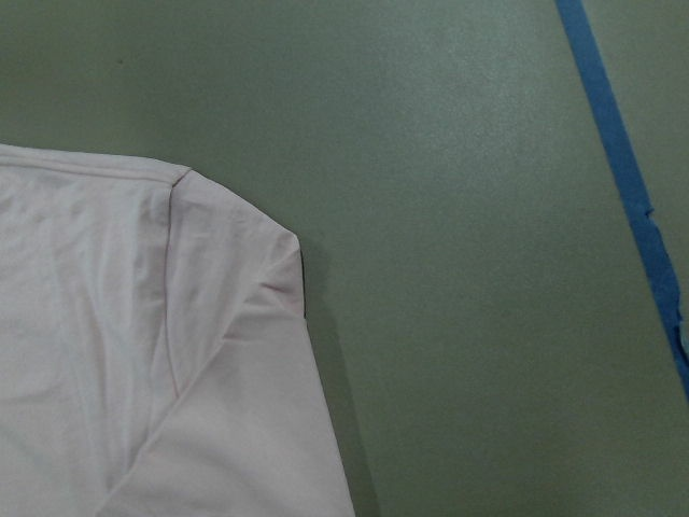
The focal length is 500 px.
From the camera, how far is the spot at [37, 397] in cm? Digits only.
24.4
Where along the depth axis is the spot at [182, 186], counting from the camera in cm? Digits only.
24.3
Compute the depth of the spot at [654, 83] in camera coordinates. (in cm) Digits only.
20.6
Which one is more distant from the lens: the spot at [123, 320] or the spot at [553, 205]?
spot at [123, 320]
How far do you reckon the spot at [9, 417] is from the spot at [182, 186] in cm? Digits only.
14.3
